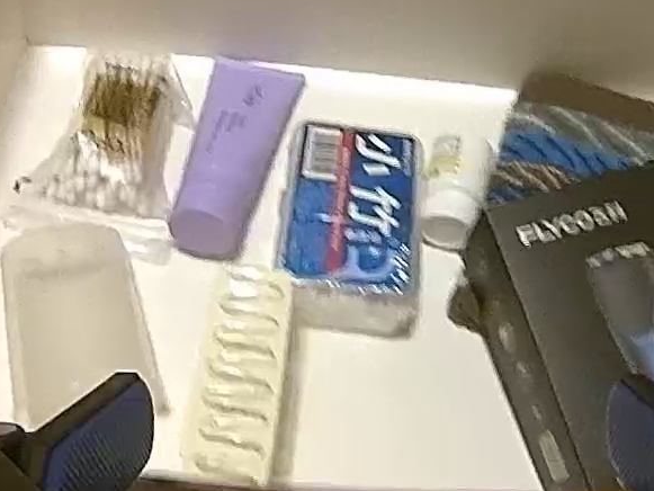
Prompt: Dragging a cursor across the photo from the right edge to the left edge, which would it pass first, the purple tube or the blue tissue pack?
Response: the blue tissue pack

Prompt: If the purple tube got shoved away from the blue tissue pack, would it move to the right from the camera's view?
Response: no

